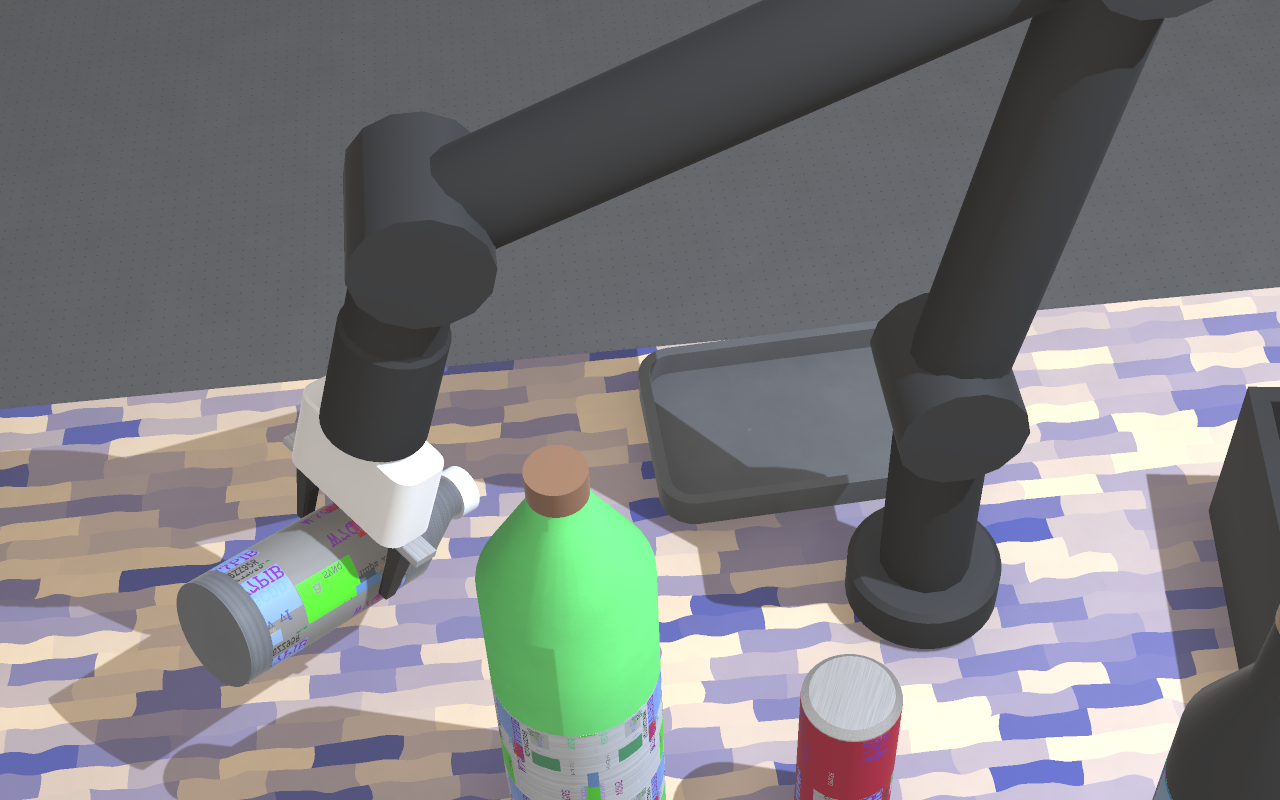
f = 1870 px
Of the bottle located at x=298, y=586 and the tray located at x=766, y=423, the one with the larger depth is the tray.
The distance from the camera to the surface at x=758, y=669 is 1.14 m.
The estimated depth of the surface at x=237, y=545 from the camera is 1.21 m.
